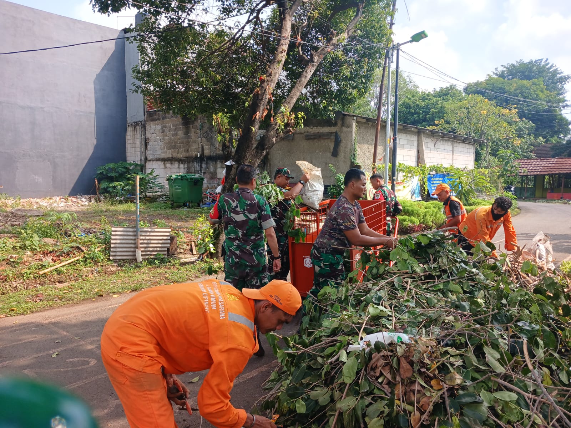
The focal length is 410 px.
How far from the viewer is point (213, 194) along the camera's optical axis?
1584cm

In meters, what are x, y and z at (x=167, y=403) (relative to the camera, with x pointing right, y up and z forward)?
(-0.58, -0.93, 2.01)

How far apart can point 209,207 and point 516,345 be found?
1318 centimetres

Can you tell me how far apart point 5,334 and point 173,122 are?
14335 mm

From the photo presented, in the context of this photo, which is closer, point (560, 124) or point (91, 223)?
point (91, 223)

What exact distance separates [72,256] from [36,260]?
58 cm

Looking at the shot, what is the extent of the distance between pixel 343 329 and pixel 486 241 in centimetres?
266

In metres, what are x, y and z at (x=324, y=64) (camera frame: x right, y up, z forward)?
(1.35, 5.20, 14.20)

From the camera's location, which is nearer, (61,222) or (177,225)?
(61,222)

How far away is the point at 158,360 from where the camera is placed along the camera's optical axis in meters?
2.01

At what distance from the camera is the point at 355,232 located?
386cm

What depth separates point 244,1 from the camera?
37.9 ft

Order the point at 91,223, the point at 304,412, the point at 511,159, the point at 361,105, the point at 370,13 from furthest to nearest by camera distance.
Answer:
the point at 361,105 > the point at 511,159 > the point at 370,13 > the point at 91,223 > the point at 304,412

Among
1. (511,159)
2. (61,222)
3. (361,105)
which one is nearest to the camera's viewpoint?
(61,222)

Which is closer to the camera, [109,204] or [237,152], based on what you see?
[237,152]

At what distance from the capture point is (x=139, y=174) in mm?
18359

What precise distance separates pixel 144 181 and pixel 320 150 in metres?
7.78

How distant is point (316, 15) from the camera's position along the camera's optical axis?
1255 cm

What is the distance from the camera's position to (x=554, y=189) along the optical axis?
31.5 m

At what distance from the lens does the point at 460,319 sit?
2.87m

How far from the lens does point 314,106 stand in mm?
14484

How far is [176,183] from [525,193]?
1141 inches

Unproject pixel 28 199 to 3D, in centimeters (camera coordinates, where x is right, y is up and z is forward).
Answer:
(-1083, 59, 1716)
